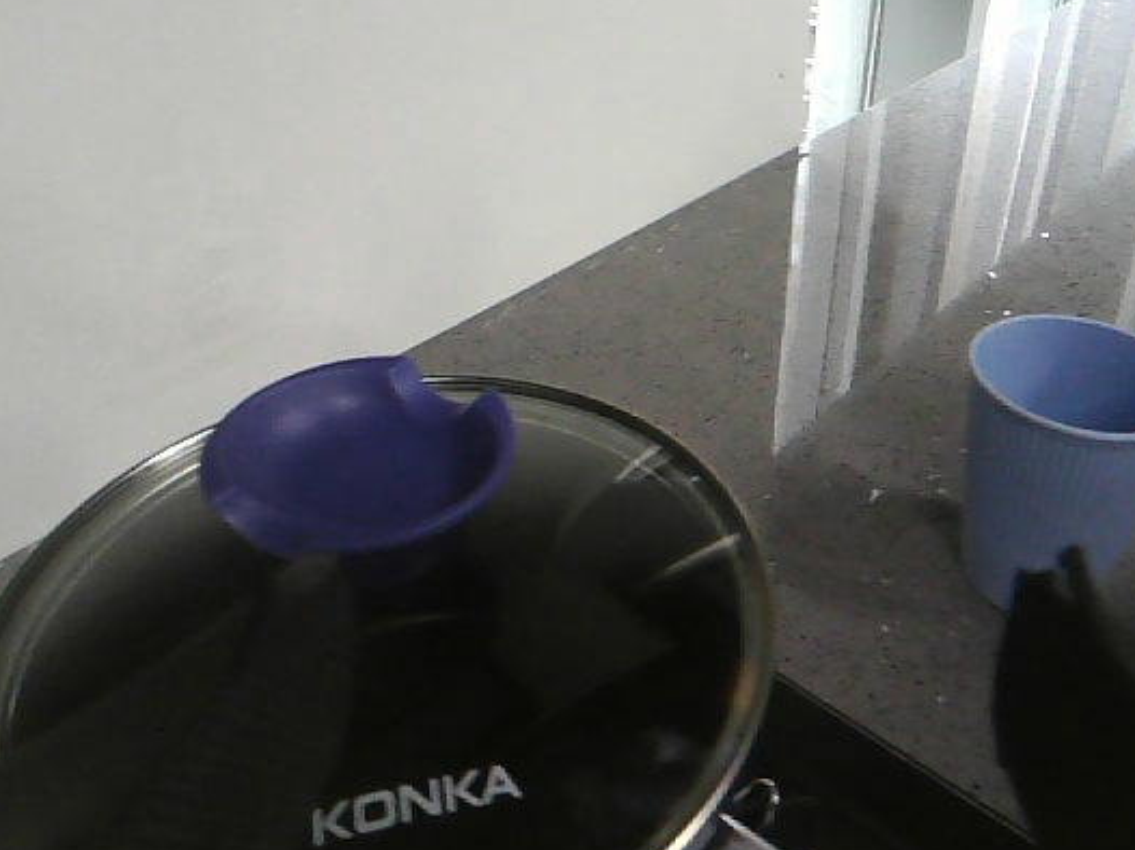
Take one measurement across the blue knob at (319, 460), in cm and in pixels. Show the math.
True span ≈ 6.3 cm
Edge pixels: (199, 478), (515, 433)
Span in pixels = √((515 - 199)² + (478 - 433)²) = 319 px
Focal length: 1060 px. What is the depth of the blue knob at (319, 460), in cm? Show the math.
Depth = focal length × true span / span in pixels = 1060 × 6.3 / 319 = 20.9 cm
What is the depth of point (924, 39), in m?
1.687
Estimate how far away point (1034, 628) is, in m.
0.092
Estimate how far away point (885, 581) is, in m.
0.448
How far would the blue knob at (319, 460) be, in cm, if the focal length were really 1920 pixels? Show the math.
Depth = focal length × true span / span in pixels = 1920 × 6.3 / 319 = 37.9 cm
